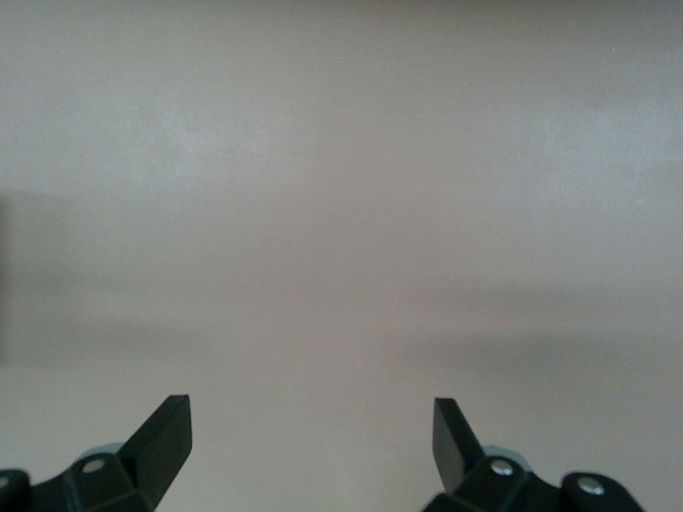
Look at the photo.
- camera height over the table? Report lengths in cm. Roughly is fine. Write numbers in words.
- Fifty-five centimetres.
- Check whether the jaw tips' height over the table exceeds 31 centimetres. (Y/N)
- Y.
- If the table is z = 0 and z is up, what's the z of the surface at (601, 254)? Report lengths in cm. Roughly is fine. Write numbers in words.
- Zero centimetres.
